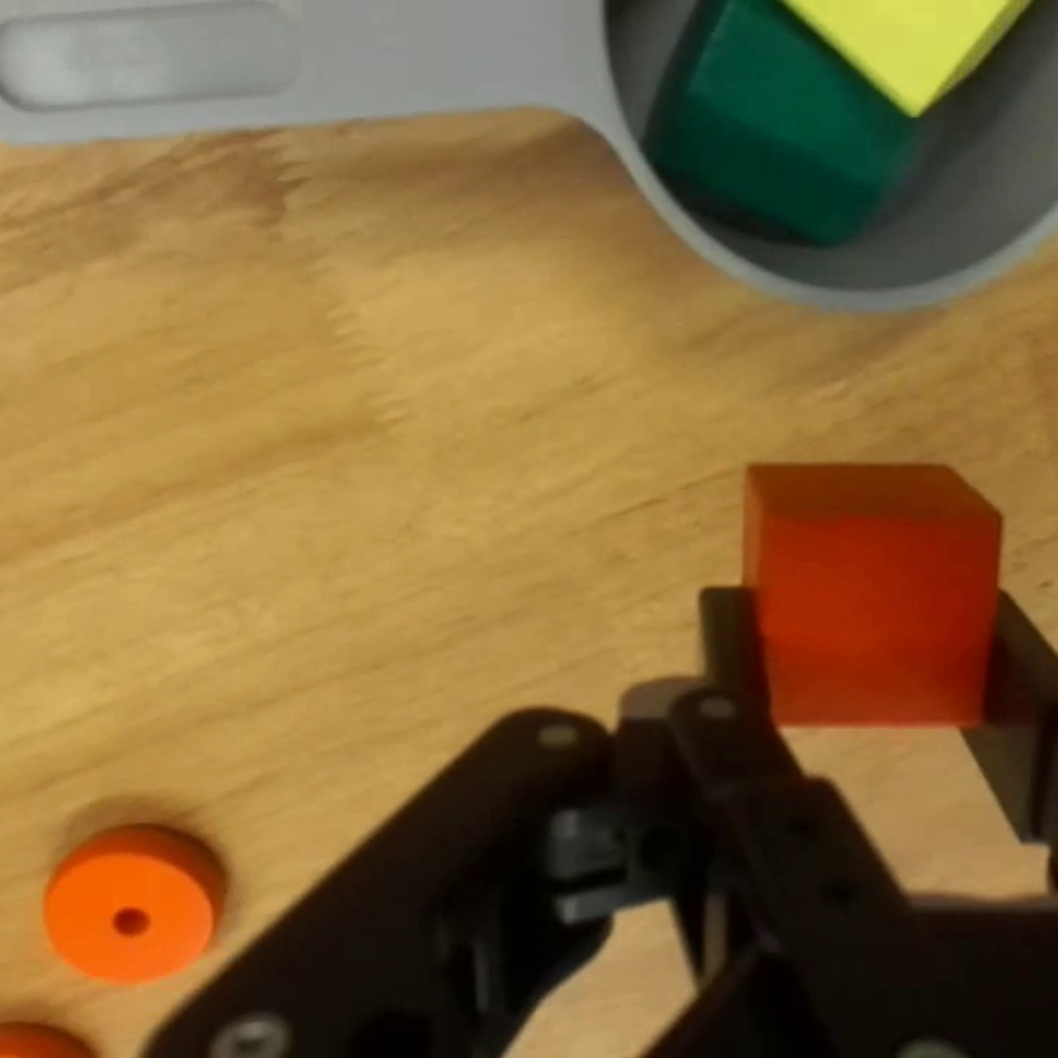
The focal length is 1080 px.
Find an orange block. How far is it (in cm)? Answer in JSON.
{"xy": [872, 538], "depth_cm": 14.5}
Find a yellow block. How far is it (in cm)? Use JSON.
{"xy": [919, 41], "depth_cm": 16.0}
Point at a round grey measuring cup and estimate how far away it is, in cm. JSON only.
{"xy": [75, 71], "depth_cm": 14.3}
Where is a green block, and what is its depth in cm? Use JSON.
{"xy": [781, 141], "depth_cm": 17.5}
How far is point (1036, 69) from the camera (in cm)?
18.4
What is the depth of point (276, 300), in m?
0.210
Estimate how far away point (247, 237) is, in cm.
20.5
